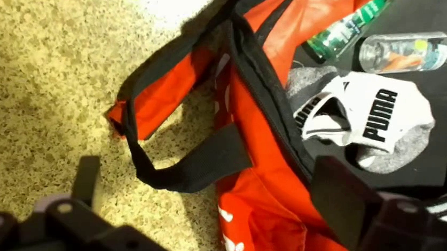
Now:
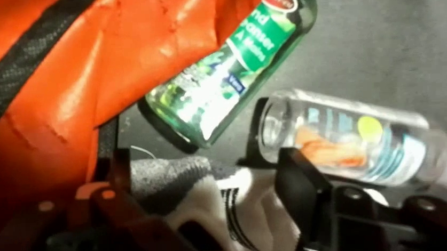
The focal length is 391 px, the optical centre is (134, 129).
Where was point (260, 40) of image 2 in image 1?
[372, 7]
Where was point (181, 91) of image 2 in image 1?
[328, 32]
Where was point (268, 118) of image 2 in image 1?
[365, 46]
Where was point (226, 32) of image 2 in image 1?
[360, 5]
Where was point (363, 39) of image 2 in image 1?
[418, 0]
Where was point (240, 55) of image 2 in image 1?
[361, 15]
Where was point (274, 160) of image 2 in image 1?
[366, 67]
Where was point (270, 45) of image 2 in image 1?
[376, 9]
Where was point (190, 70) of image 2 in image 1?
[335, 22]
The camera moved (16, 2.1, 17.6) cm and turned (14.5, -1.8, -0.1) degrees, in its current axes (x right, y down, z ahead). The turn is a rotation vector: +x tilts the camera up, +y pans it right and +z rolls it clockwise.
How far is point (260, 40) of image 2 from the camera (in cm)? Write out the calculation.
In image 1: (372, 7)
Lens distortion: small
With the camera's turn undone = (372, 7) rotated by (-14.5, 1.8, 0.1) degrees = (378, 109)
Shift in x = 378 - 260 = 118 px
Pixels from centre = 378 - 134 = 244 px
Depth = (focal length * move right - pixels from centre * move ahead) / shift = (391 * 16 - 244 * 17.6) / 118 = (6256 - 4294.4) / 118 = 1961.6 / 118 = 16.6 cm
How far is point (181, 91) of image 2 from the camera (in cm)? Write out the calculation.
In image 1: (328, 32)
Lens distortion: small
With the camera's turn undone = (328, 32) rotated by (-14.5, 1.8, 0.1) degrees = (338, 133)
Shift in x = 338 - 181 = 157 px
Pixels from centre = 338 - 134 = 204 px
Depth = (focal length * move right - pixels from centre * move ahead) / shift = (391 * 16 - 204 * 17.6) / 157 = (6256 - 3590.4) / 157 = 2665.6 / 157 = 17.0 cm
